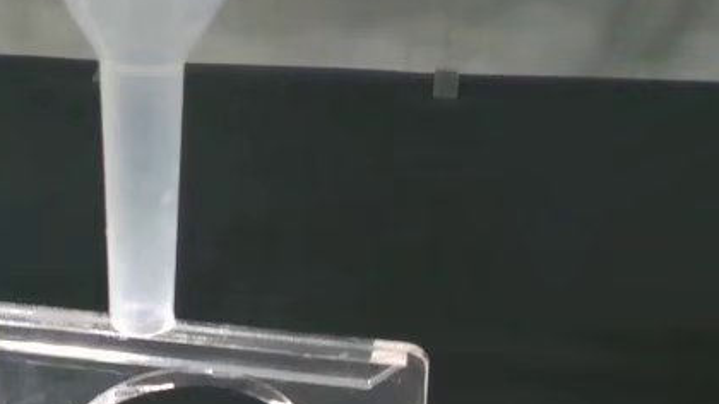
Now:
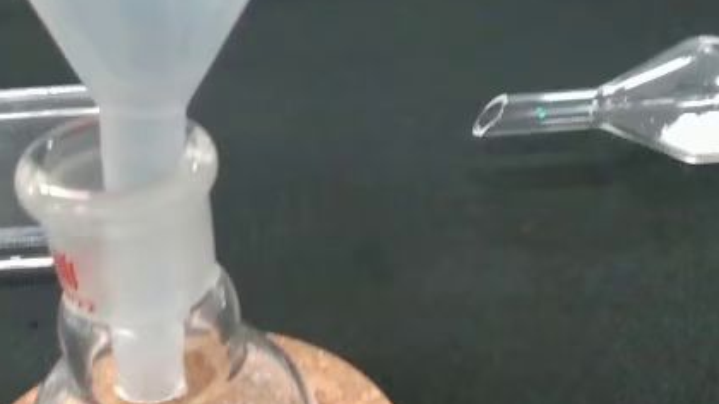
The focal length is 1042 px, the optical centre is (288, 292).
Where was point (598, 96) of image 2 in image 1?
out of view
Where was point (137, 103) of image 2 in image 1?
moved
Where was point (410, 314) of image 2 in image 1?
out of view
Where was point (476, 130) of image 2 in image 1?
out of view
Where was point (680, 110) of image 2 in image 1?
out of view
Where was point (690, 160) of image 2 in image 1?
out of view
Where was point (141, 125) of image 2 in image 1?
moved
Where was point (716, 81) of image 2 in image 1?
out of view
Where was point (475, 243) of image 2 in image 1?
out of view
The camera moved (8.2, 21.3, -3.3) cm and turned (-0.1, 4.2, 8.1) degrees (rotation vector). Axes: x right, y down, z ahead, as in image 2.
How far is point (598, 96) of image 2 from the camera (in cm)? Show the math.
Match in image 1: out of view, so can't triangulate
Depth ≈ 30.0 cm
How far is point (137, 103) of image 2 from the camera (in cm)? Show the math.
Match in image 1: it moved, so can't triangulate
Depth ≈ 12.5 cm
